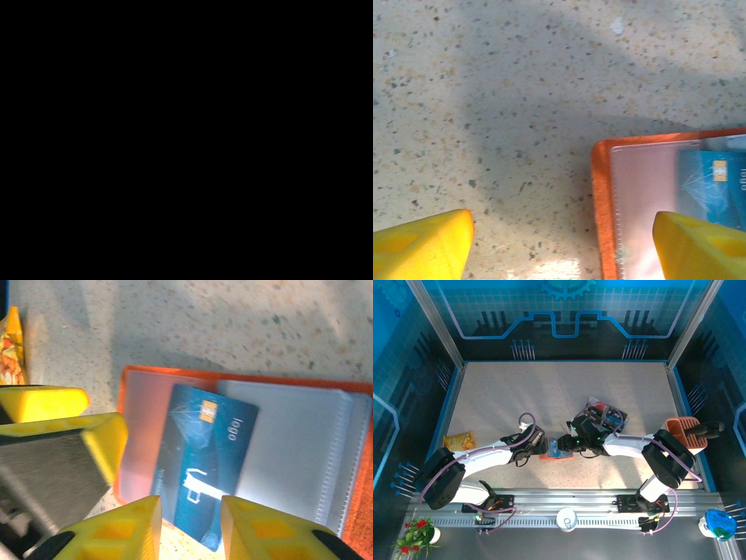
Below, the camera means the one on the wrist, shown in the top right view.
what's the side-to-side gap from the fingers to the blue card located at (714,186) Right by 7.9 centimeters
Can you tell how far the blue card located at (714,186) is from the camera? 11.7 centimeters
